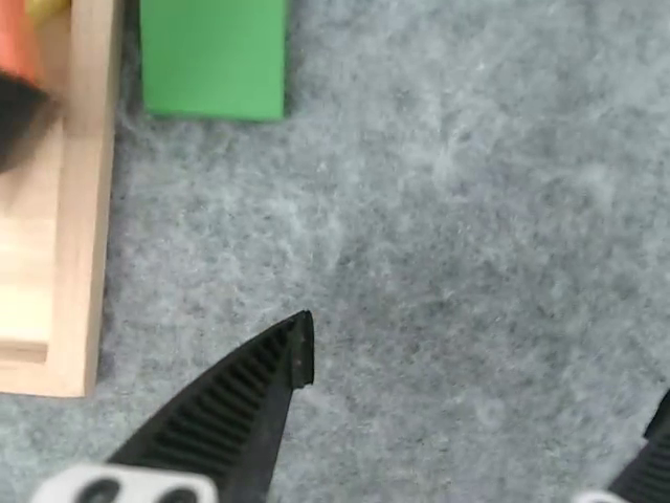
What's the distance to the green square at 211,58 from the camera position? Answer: 132mm
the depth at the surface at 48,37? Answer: 133mm
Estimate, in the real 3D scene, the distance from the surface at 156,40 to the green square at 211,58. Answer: 15mm
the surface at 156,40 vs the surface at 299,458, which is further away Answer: the surface at 299,458
